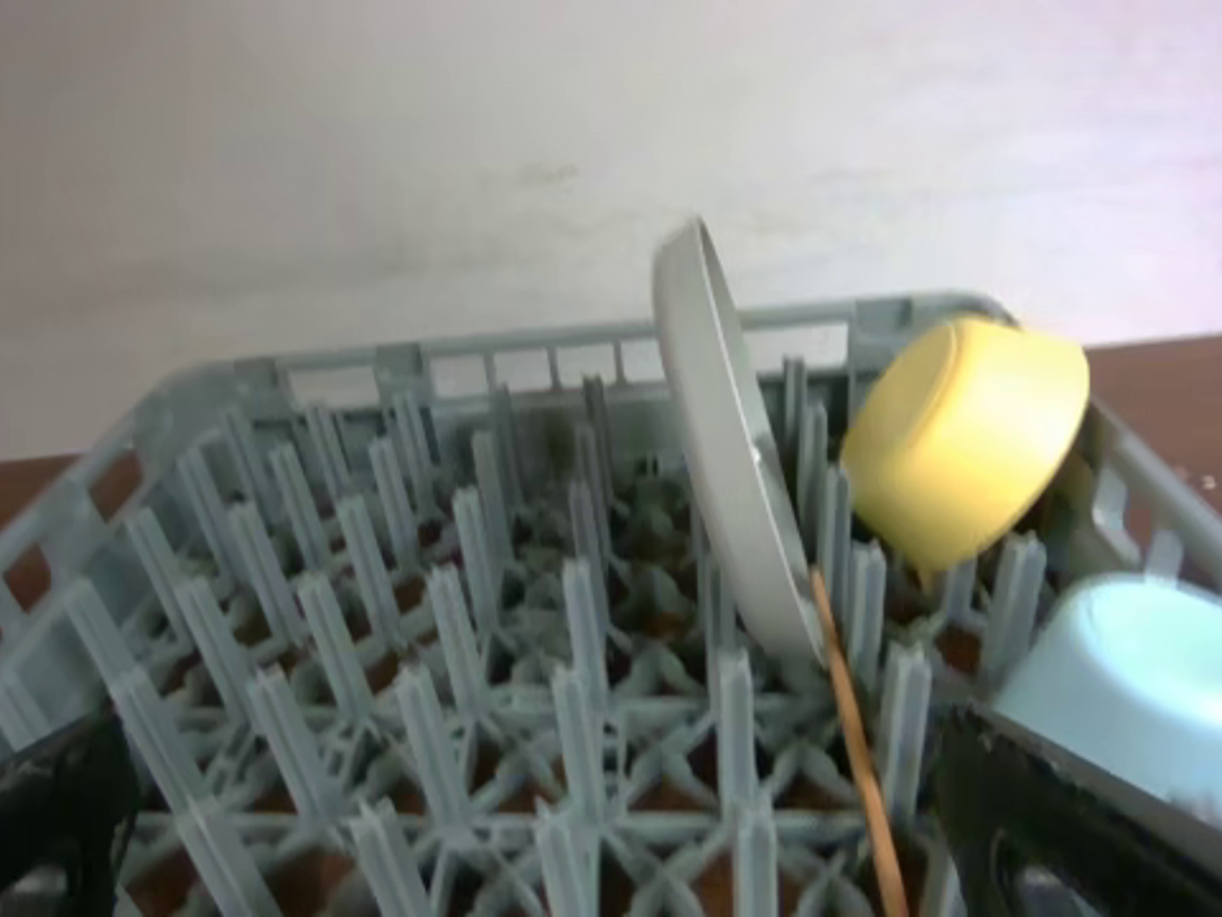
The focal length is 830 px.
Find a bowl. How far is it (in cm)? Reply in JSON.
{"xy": [968, 439], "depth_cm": 32.8}
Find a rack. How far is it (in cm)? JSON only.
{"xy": [235, 406], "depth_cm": 53.5}
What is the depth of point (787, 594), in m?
0.27
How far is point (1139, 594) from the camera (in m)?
0.24
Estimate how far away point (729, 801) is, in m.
0.30
